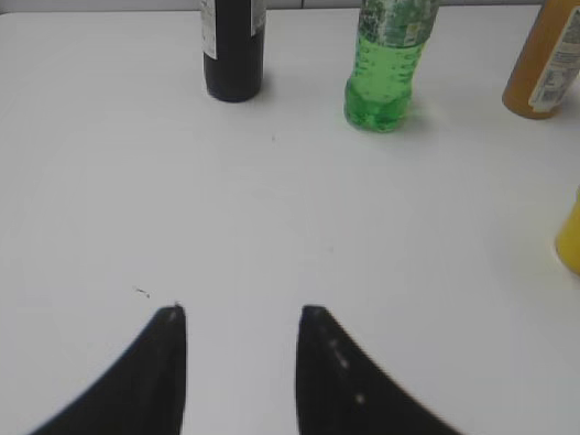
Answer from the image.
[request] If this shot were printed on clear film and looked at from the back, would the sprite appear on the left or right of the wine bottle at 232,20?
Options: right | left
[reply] left
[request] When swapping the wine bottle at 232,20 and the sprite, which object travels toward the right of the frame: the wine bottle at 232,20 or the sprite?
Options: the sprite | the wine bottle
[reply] the wine bottle
